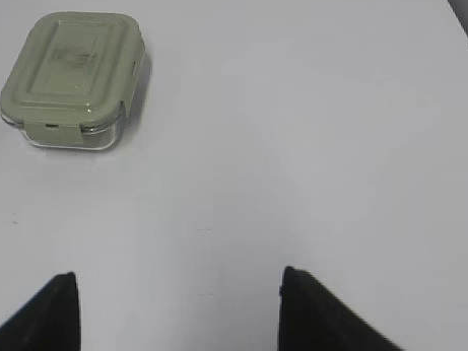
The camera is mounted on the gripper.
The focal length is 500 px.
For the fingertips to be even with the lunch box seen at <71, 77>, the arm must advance 32.5 centimeters.
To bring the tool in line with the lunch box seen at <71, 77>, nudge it left.
